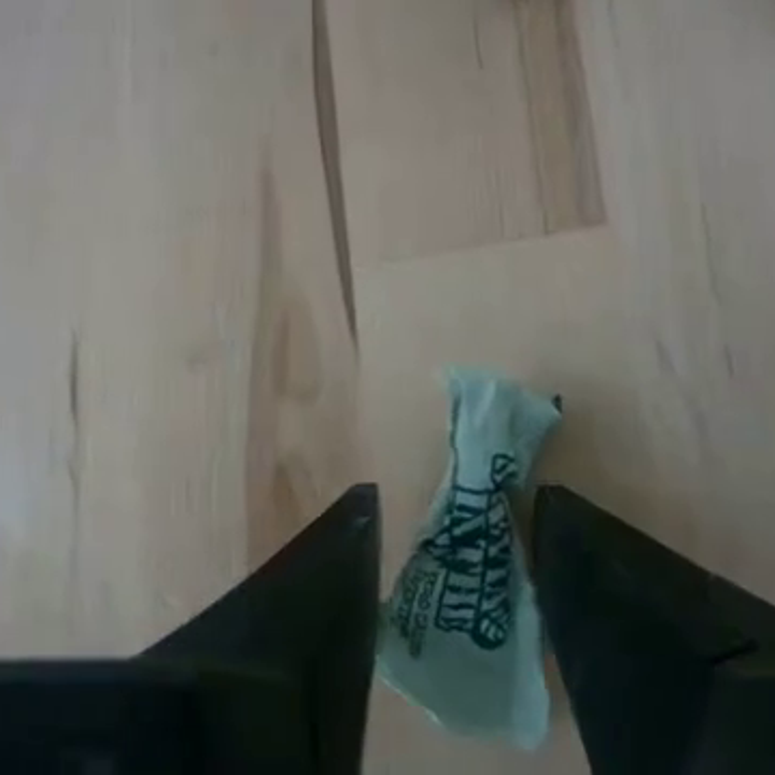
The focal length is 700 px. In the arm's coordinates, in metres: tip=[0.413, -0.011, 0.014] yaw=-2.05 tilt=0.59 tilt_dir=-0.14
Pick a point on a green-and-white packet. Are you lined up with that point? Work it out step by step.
Green-and-white packet: pixel (459, 649)
Going straight down, the gripper lands at: (460, 515)
Gap right in the picture ≈ 0.000 m
Gap up in the picture ≈ -0.019 m
Picture right, in the arm's axes = (cos(yaw), sin(yaw)) = (cos(-2.05), sin(-2.05)) = (-0.461, -0.887)
Picture up, in the arm's axes = (-sin(yaw), cos(yaw)) = (0.887, -0.461)
Move = gap right · picture right + gap up · picture up = 0.000 · (-0.461, -0.887) + (-0.019) · (0.887, -0.461) = (-0.017, 0.009) m
Target = tip + move = (0.413, -0.011) + (-0.017, 0.009) = (0.396, -0.002) m
Length of the move = √((-0.017)² + 0.009²) = 0.019 m
Lined up (within 0.02 m)? 0.019 < 0.02, so yes
